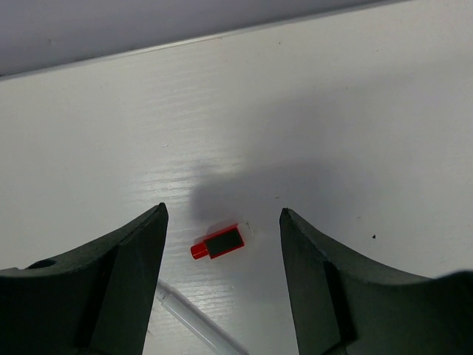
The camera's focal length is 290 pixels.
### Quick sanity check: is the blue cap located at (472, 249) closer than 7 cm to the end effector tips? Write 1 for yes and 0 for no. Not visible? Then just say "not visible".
not visible

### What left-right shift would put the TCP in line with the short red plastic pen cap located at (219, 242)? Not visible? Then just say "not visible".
left 0.4 cm

